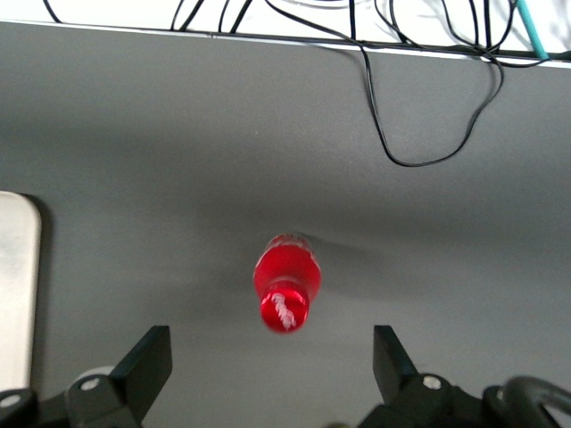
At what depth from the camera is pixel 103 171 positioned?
1.211 feet

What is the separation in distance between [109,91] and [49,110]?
0.224 ft

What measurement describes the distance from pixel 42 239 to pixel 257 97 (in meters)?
0.281

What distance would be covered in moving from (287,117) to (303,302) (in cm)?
23.4

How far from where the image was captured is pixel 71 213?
0.371 metres

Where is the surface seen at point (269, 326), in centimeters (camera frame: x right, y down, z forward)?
(-1.1, 6.2, 18.9)

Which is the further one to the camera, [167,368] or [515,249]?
[515,249]

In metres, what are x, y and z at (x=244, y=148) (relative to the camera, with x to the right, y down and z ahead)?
(-0.049, -0.071, 0.367)

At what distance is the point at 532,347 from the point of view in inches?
14.67

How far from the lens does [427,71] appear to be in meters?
0.363

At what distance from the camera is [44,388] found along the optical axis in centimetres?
37.8

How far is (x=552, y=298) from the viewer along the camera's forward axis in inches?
14.60

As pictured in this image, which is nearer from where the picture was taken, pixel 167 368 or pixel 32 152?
pixel 167 368

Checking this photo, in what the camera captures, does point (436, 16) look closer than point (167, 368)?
No

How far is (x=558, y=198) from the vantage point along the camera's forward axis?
1.206 ft

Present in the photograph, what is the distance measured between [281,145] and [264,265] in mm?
160

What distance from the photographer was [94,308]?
374 millimetres

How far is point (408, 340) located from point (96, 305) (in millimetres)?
343

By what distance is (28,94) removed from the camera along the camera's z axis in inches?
14.41

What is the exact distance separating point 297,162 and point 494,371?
12.38 inches

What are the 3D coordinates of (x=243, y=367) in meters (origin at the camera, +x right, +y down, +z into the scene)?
(-0.051, 0.168, 0.375)
